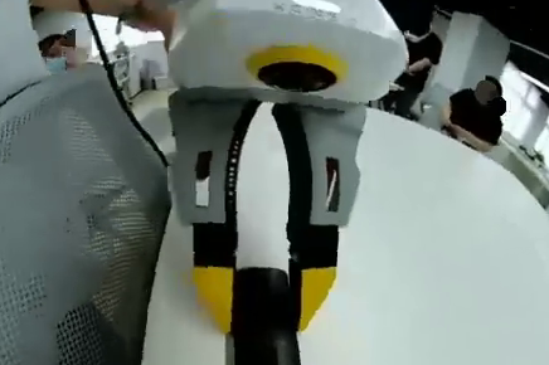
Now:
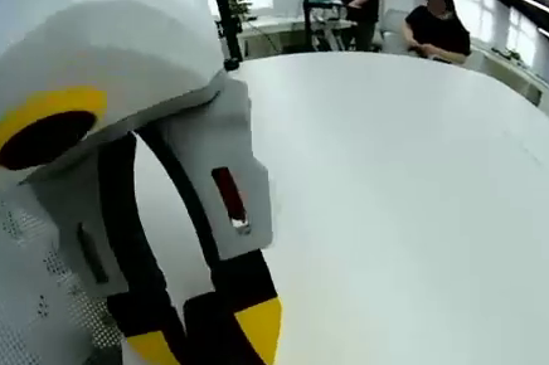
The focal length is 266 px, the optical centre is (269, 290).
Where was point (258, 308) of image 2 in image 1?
[320, 272]
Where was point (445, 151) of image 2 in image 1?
[454, 222]
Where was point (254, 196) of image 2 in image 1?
[348, 188]
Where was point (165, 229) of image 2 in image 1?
hidden
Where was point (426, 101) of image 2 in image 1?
[448, 178]
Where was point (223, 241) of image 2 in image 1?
[317, 210]
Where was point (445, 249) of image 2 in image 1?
[440, 291]
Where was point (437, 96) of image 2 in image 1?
[458, 177]
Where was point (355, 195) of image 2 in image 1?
[380, 231]
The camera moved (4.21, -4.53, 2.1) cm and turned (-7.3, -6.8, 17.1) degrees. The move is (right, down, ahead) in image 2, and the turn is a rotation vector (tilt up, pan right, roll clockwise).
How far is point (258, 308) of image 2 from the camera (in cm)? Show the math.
In image 1: (320, 272)
Lens distortion: small
Without the rotation = (320, 272) rotated by (7.3, 6.8, -17.1) degrees = (341, 217)
Disparity in y = 217 - 308 = -91 px
Pixels from centre = 217 - 290 = -73 px
Depth = (focal length · move down - pixels from centre · move ahead) / disparity = (266 · (-4.53) - (-73) · 2.1) / (-91) = (-1204.98 - (-153.3)) / (-91) = -1051.68 / (-91) = 11.6 cm
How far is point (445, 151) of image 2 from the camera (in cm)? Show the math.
In image 1: (454, 222)
Lens distortion: too large to triangulate
Depth by eye ≈ 22.4 cm
